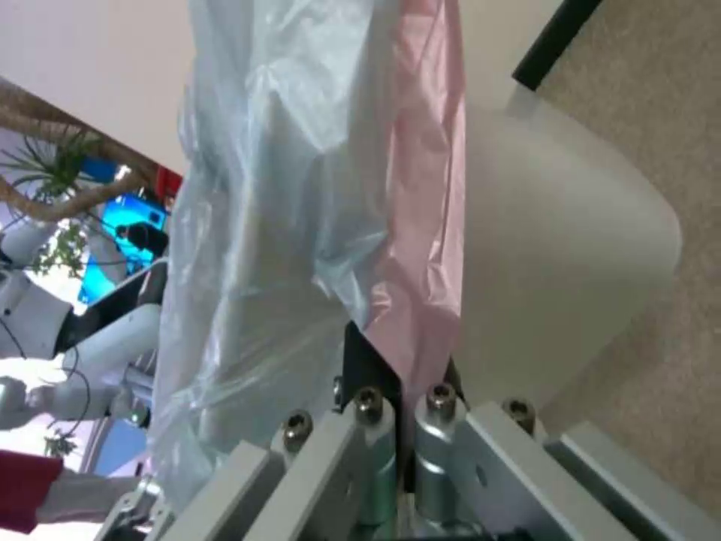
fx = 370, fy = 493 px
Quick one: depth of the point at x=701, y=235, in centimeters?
Approximately 41.9 cm
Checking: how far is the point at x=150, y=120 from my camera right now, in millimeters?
Approximately 703 mm
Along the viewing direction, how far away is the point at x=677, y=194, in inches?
Approximately 17.7 in
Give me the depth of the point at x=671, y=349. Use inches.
Approximately 16.4 in
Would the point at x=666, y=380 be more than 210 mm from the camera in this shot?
Yes
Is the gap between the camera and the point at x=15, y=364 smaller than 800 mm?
No
